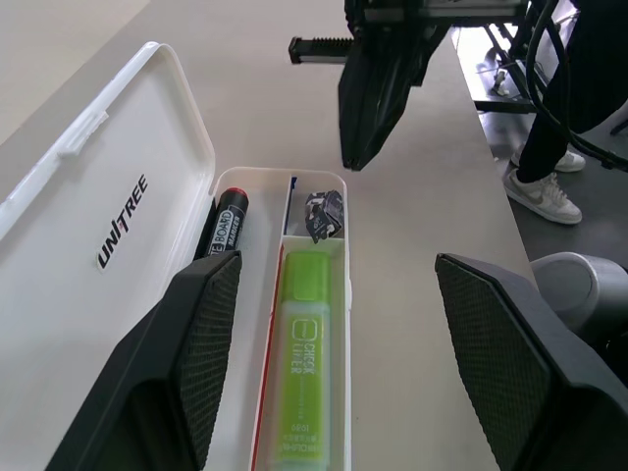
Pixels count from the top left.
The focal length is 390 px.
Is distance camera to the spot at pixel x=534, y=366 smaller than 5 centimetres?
No.
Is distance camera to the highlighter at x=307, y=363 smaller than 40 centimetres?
Yes.
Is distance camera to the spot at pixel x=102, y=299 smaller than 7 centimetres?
No.
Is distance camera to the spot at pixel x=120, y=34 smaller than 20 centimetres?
No.
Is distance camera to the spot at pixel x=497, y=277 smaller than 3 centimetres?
No.
